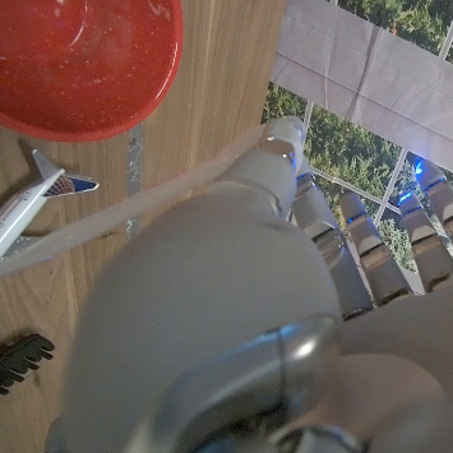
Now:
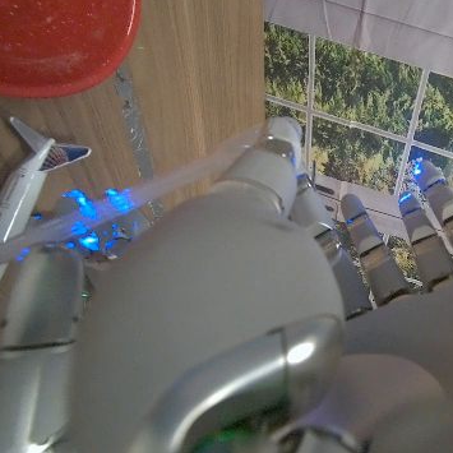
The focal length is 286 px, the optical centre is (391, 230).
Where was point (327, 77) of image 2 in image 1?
[318, 137]
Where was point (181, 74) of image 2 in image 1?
[188, 119]
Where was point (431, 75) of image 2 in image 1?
[409, 154]
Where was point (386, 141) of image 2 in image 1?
[363, 199]
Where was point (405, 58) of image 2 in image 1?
[388, 136]
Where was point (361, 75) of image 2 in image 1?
[349, 142]
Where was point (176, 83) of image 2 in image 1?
[181, 126]
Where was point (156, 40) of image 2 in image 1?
[173, 91]
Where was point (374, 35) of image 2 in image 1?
[365, 113]
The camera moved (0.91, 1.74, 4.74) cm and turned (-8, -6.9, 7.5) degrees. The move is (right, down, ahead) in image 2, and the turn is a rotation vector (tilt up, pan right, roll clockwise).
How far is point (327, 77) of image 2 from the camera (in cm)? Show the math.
Same point in image 1: (318, 137)
Lens distortion: small, but non-square pixels can throw off triangulation
Depth ≈ 50.2 cm
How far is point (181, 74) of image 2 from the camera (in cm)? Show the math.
Same point in image 1: (188, 119)
Lens distortion: small, but non-square pixels can throw off triangulation
Depth ≈ 35.1 cm
